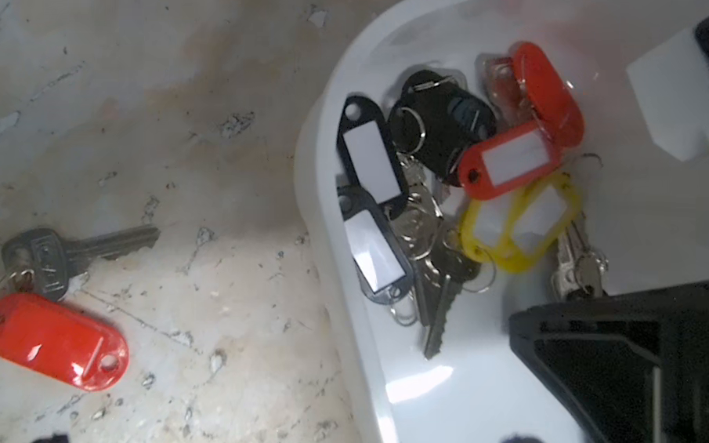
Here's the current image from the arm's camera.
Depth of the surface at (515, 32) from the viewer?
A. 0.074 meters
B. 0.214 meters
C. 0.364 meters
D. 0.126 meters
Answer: B.
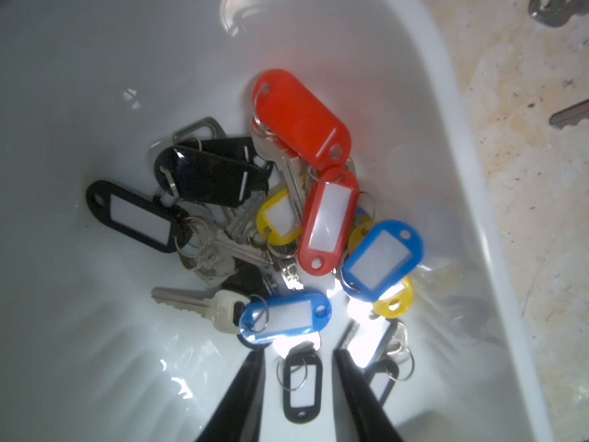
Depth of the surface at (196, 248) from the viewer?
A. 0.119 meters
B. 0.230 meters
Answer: A.
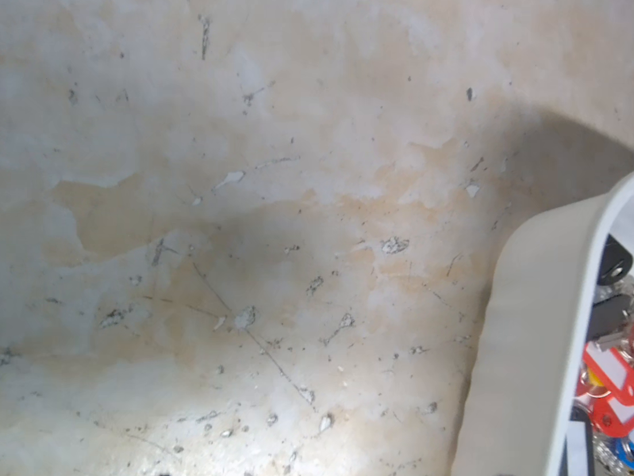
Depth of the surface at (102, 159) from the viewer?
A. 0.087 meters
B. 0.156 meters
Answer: B.
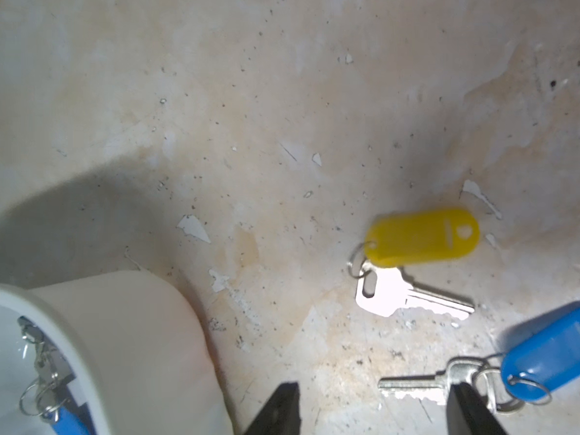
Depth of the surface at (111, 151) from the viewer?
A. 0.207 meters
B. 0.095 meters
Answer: A.
